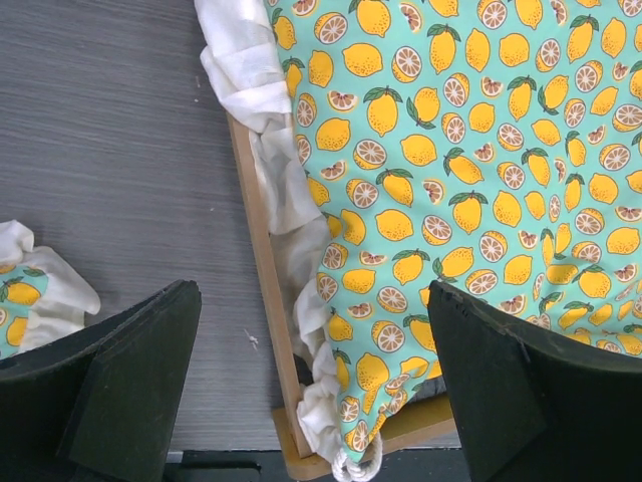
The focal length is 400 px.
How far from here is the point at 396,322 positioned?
243mm

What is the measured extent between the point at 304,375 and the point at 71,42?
1.128 feet

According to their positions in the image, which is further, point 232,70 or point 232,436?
point 232,436

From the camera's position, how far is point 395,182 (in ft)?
0.800

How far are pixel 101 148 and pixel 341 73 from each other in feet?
0.755

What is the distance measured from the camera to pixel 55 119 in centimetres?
33.3

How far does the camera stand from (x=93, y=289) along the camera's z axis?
12.61 inches

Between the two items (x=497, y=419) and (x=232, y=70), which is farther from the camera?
(x=232, y=70)

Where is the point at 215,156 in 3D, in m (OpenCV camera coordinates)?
(-0.098, -0.080, 0.363)

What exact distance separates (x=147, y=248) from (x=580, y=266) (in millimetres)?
347

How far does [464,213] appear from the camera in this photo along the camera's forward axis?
9.81 inches

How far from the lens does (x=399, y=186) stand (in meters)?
0.244

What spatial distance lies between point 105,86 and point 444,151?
0.295 meters

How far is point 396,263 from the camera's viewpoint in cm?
24.6

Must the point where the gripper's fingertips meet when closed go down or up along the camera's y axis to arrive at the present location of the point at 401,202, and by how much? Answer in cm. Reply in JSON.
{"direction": "up", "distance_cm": 4.4}

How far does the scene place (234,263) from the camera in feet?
1.188

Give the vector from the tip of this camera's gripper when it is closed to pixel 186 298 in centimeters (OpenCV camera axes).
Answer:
(-4.3, 0.1, -1.7)

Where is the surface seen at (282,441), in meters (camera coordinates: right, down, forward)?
(-0.030, 0.152, 0.301)

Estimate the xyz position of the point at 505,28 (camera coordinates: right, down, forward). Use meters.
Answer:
(0.118, -0.138, 0.252)

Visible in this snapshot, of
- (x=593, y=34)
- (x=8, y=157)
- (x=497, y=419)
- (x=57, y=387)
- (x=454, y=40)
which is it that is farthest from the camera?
(x=8, y=157)

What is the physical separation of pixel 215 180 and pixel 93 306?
0.146 meters

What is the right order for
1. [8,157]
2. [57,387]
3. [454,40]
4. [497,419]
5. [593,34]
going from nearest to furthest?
[57,387] < [497,419] < [454,40] < [593,34] < [8,157]

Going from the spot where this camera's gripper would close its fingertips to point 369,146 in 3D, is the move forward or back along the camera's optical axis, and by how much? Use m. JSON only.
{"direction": "forward", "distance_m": 0.092}

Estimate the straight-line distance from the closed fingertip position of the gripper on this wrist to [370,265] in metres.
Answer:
0.103

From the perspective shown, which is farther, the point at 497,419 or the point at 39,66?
the point at 39,66

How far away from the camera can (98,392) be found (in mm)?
80

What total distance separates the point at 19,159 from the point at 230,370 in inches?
9.98
